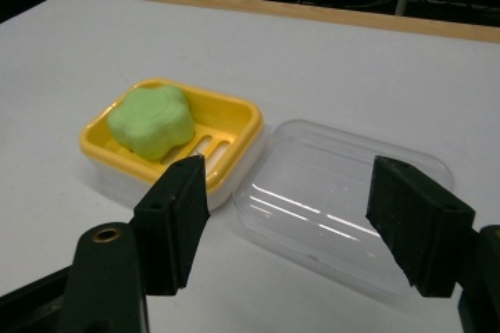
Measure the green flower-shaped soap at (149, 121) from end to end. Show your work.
Real size ≈ 5.9 cm
Endpoints: (118, 140), (185, 101)
Size in the image = √((185 − 118)² + (140 − 101)²) = 78 px
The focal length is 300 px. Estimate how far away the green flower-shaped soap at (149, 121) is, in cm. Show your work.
Depth = focal length × real size / size in the image = 300 × 5.9 / 78 = 22.7 cm
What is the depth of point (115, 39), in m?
0.40
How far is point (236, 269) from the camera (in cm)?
19.1
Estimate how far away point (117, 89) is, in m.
0.33
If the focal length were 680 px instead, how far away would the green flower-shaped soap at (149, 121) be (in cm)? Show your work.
Depth = focal length × real size / size in the image = 680 × 5.9 / 78 = 51.4 cm
